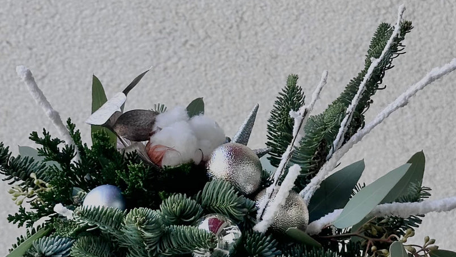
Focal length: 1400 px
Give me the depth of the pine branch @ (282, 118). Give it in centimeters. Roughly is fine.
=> roughly 144 cm
